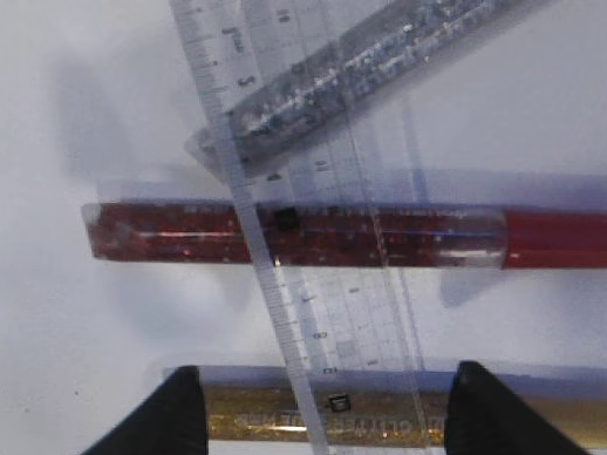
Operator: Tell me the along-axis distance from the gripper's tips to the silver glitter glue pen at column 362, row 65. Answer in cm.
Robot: 2.5cm.
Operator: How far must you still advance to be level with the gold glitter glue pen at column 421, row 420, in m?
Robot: 0.021m.
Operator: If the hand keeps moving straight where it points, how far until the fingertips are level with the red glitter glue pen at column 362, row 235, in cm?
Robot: 2.3cm.
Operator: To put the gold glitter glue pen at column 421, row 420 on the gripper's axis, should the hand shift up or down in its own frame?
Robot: Down.
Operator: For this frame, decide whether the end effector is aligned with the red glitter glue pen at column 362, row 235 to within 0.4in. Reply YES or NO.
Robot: NO.
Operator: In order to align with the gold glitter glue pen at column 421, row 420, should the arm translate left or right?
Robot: Right.
